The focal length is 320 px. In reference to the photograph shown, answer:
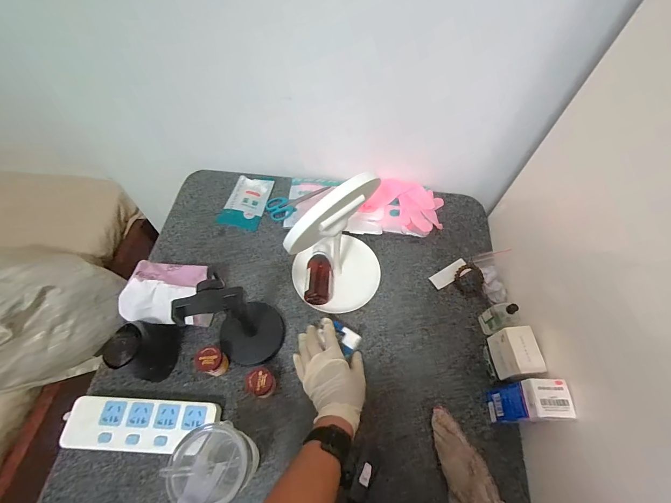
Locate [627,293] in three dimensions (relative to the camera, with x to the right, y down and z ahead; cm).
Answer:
(46.0, 6.6, 51.1)

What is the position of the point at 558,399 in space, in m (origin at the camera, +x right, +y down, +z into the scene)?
(0.283, 0.188, 0.411)

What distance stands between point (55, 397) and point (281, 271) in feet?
2.151

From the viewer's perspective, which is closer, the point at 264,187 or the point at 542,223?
the point at 542,223

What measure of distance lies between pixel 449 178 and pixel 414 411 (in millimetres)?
486

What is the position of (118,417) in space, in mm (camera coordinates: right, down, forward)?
(-327, 249, 489)

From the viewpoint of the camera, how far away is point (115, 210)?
1.045 metres

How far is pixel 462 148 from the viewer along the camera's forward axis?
689 mm

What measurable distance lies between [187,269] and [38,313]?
446 millimetres

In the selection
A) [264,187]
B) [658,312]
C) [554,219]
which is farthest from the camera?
[264,187]

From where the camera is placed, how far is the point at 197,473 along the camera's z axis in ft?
1.199

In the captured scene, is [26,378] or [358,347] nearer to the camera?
[358,347]

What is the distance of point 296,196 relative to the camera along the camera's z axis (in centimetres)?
74.5

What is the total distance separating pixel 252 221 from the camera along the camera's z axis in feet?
2.336

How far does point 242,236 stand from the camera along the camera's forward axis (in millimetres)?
696

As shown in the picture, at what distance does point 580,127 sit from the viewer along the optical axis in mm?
516

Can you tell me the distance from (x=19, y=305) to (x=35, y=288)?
0.041 m

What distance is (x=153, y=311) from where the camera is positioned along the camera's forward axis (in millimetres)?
527

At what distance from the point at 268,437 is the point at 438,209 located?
0.554 m

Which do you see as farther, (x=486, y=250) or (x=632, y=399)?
(x=486, y=250)

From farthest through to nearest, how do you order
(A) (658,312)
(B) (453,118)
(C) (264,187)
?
(C) (264,187) > (B) (453,118) > (A) (658,312)

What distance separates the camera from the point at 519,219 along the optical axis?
63.0 centimetres

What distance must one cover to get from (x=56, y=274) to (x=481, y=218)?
3.260ft
